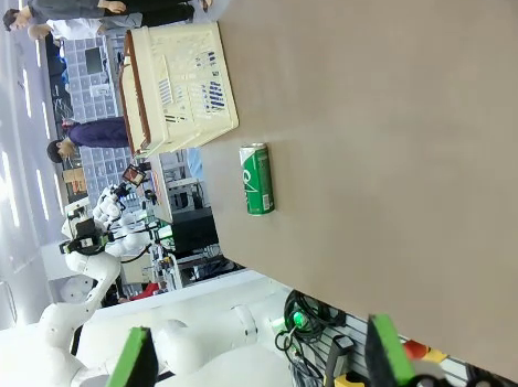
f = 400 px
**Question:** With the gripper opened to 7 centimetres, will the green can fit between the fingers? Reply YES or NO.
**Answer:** YES

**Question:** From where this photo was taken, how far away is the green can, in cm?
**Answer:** Somewhere near 71.2 centimetres.

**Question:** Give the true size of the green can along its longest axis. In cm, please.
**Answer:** Somewhere around 12.9 centimetres.

